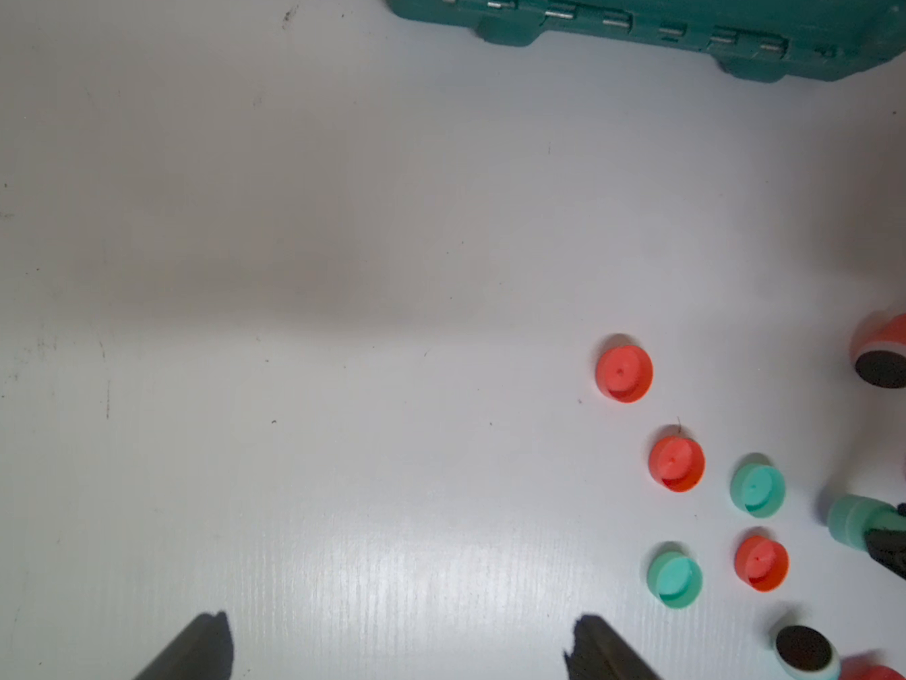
**With y measured downward from the top of the image, whose center has the lower y number, the green cap at pixel <760, 480> or the red cap at pixel <625, 368>? Return JSON.**
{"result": "the red cap"}

**A crop window starts centred on the image; to bring it closer to the red cap at pixel <625, 368>, should it slide left or right? Return JSON.**
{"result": "right"}

**Suppose a robot drags the tool case at pixel <809, 27> a little to the right. Relative to the image, is that toward the centre or away from the centre? Return JSON.**
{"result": "away from the centre"}

